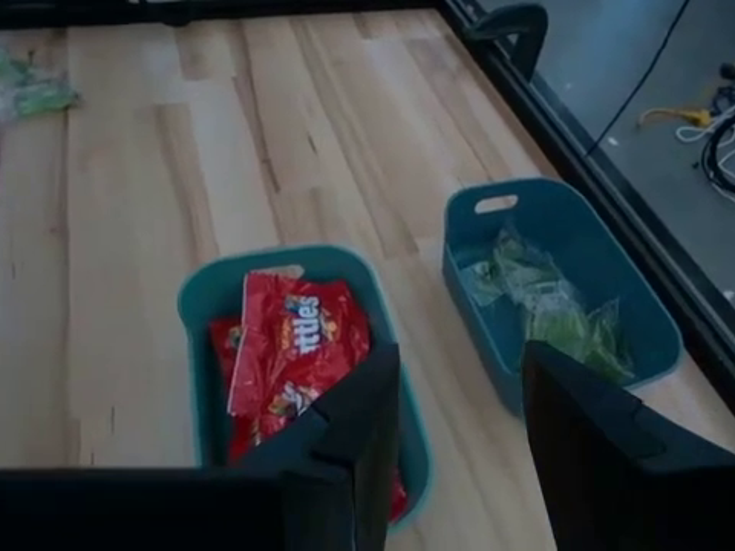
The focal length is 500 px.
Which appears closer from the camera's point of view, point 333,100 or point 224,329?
point 224,329

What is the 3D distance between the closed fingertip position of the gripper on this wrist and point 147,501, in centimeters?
7.9

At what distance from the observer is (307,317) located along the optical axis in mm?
273

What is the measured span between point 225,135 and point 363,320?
22.9 cm

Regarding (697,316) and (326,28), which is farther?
(326,28)

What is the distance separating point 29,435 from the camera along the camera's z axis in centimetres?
27.3

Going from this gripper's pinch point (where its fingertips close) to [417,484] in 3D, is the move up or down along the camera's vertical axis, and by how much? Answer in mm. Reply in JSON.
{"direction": "down", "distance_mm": 78}

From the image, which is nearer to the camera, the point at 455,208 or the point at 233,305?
the point at 233,305

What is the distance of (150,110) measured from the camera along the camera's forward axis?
16.97 inches

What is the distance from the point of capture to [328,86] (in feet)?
1.549

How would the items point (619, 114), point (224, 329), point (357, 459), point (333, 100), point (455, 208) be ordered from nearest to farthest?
point (357, 459)
point (224, 329)
point (455, 208)
point (333, 100)
point (619, 114)

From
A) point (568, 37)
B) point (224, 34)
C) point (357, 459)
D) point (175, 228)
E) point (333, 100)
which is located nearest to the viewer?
point (357, 459)

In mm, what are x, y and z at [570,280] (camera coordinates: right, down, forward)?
(144, 4, 342)

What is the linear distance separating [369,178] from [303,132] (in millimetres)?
76

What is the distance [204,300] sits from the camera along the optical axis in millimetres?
281

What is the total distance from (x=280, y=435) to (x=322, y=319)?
20.7 cm

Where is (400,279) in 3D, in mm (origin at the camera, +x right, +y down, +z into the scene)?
(24, 3, 350)

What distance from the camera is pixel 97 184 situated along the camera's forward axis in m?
0.378

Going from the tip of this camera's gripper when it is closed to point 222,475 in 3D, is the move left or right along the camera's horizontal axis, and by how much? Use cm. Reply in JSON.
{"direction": "left", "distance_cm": 2.9}

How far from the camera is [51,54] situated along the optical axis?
46.3cm

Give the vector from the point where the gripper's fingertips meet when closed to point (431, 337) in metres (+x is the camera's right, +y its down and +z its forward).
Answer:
(0.024, 0.022, 0.216)

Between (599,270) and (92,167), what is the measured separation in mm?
374

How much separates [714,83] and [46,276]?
8.758 ft

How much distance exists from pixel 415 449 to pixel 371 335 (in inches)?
2.82

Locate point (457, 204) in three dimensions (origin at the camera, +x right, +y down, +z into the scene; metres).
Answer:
(0.059, -0.047, 0.324)

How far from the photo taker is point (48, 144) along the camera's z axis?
39.8 centimetres

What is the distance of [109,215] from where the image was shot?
0.362 m
